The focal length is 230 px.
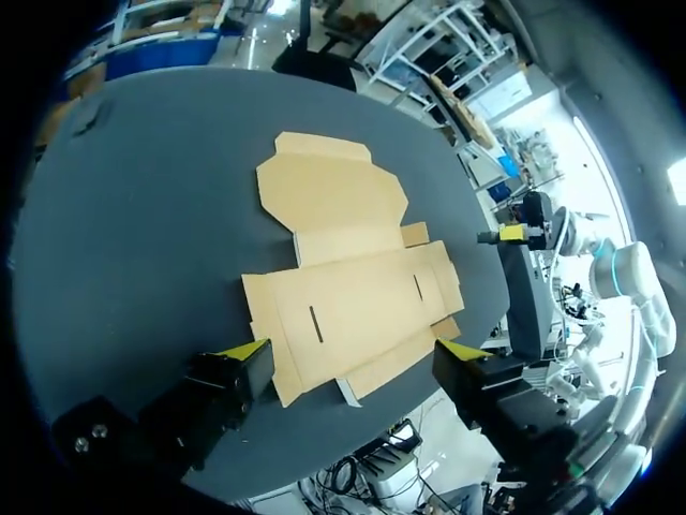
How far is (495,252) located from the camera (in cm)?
65.2

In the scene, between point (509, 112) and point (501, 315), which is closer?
point (501, 315)

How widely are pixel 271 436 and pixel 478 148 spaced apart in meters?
1.65

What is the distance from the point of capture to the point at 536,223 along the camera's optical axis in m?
0.32

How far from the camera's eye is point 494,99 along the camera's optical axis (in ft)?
7.89

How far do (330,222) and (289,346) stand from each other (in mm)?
172

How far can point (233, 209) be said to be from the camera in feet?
0.78

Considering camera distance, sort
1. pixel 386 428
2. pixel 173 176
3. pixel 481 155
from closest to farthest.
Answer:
pixel 173 176, pixel 386 428, pixel 481 155

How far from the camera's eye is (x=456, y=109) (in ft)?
3.62

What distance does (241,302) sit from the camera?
0.711 ft

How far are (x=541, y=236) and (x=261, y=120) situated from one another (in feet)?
1.72

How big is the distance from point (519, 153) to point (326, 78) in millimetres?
4069

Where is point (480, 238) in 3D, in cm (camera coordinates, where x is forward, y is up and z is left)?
(37.4, 5.0, -24.1)

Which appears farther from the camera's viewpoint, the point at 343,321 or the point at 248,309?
the point at 343,321

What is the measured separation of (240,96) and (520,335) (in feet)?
4.80

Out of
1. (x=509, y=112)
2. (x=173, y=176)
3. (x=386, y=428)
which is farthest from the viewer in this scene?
(x=509, y=112)

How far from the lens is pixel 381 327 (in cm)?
30.7

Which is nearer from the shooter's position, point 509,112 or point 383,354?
point 383,354

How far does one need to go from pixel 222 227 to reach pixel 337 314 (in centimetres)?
17.4

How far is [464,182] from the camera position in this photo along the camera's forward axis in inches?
26.12

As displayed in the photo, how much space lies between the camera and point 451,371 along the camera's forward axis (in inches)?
3.60

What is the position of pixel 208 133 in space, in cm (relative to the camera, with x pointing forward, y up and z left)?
(23.6, 19.2, 21.0)

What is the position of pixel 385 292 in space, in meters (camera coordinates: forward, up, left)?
(0.329, -0.040, -0.048)
